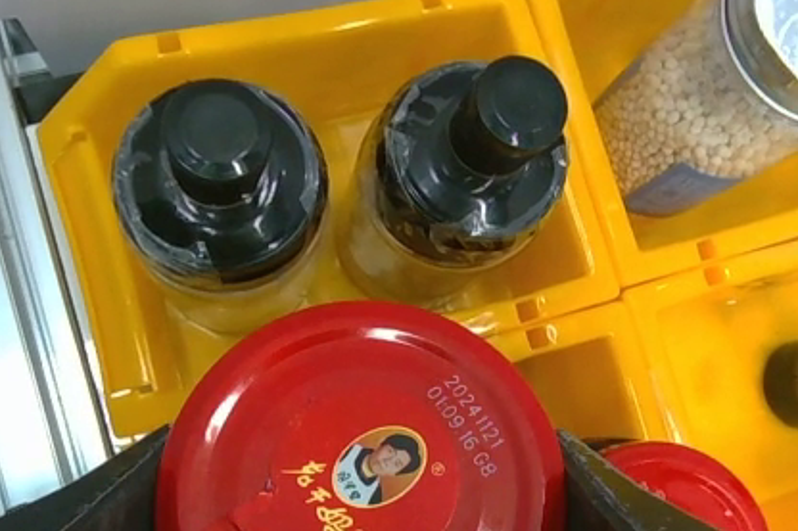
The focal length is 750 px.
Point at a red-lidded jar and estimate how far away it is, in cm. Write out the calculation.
Position in the image: (359, 493)
Edge pixels: (158, 509), (563, 509)
Apparent size = 563 - 158 = 405 px
True size ≈ 6.3 cm
Depth = focal length * true size / apparent size = 750 * 6.3 / 405 = 11.7 cm
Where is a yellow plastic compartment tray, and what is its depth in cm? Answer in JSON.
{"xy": [342, 60], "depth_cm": 26.3}
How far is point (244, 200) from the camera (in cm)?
19.1
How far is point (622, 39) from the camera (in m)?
0.31
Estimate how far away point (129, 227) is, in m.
0.20
